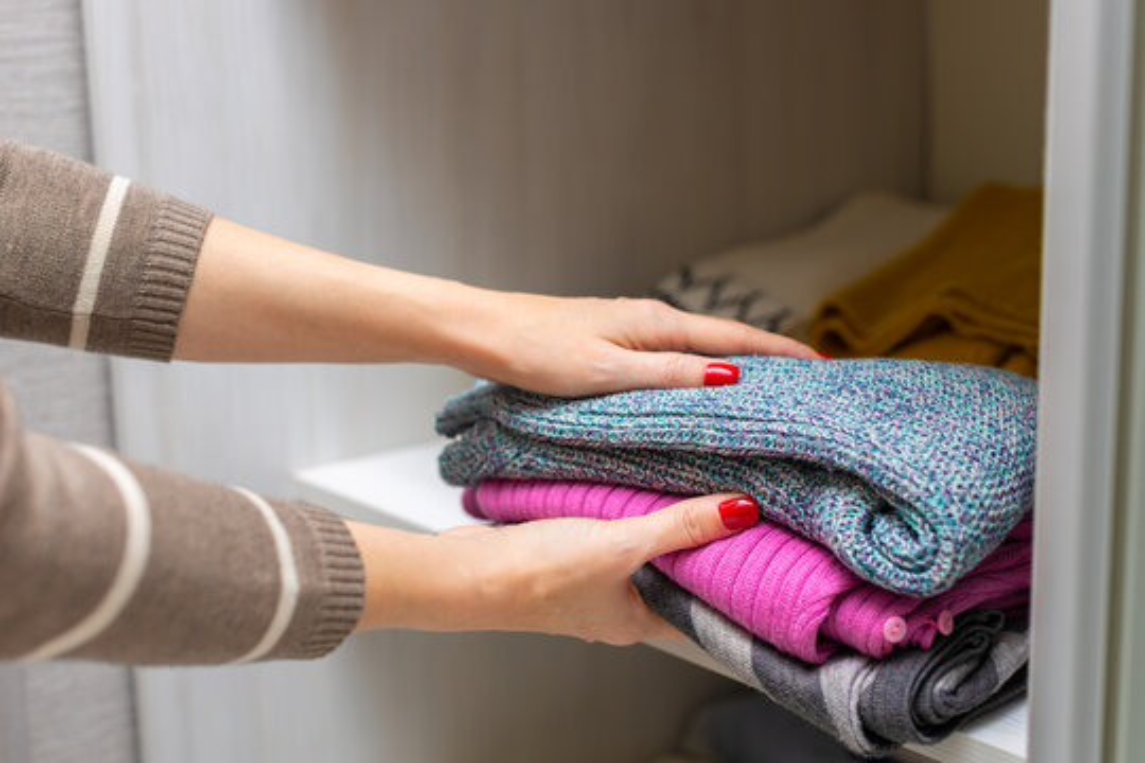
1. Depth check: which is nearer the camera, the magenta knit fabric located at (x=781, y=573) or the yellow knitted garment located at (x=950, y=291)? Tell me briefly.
The nearer one is the magenta knit fabric.
